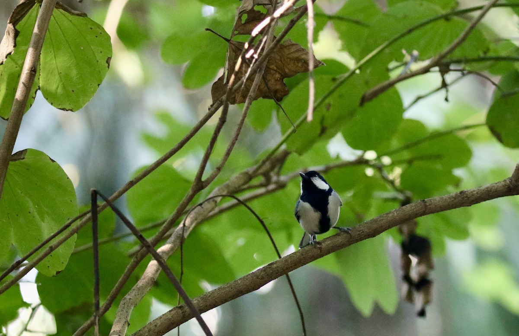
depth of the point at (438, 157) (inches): 47.8
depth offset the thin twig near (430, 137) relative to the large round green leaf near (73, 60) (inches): 10.5
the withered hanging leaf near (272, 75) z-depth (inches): 35.7
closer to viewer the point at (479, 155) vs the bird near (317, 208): bird near (317, 208)
